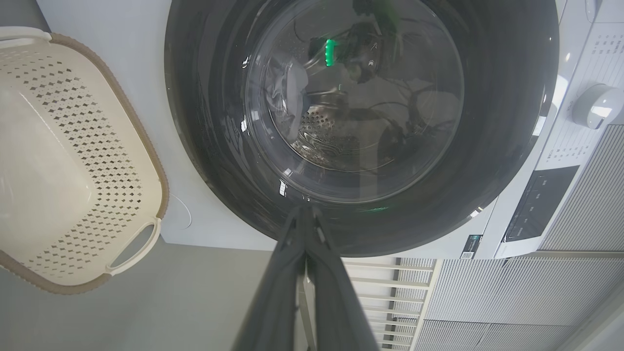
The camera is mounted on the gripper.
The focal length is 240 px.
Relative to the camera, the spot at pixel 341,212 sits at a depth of 37.7 centimetres.
